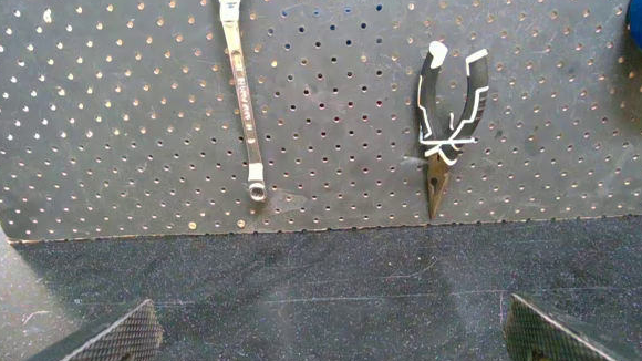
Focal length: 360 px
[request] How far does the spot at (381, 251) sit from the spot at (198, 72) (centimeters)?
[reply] ~23.6 cm
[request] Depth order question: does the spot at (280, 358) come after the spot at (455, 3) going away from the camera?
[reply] no
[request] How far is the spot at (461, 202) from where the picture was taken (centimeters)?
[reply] ~36.6 cm
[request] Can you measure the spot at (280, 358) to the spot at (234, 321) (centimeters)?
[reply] ~5.3 cm
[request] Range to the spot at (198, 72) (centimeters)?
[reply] ~31.6 cm
